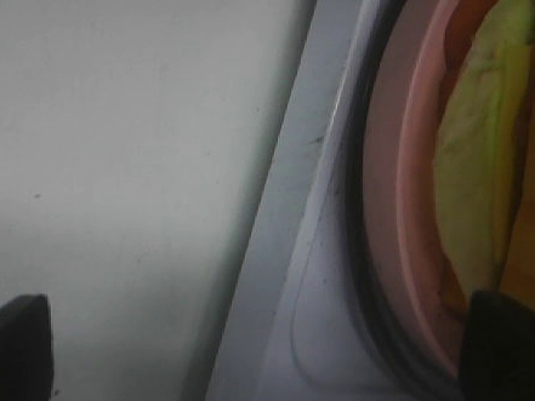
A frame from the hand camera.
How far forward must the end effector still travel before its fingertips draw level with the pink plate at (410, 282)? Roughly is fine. 0.08m.
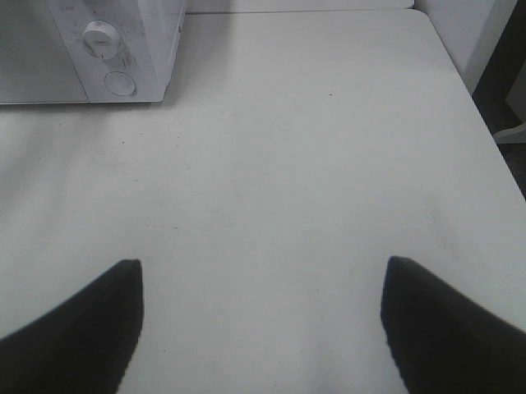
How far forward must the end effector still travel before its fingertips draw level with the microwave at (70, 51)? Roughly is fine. 0.39m.
